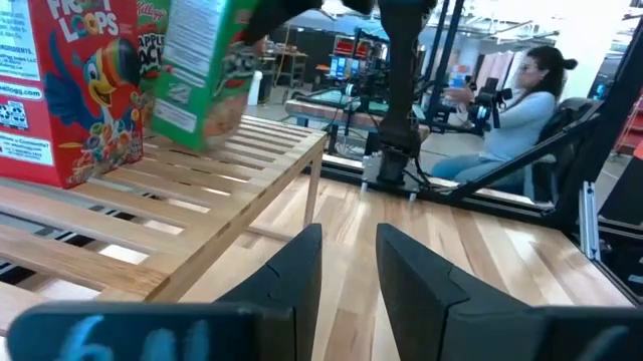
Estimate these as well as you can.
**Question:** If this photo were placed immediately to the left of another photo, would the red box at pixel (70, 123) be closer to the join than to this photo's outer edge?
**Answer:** no

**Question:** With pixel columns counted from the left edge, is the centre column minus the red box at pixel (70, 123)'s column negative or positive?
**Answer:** positive

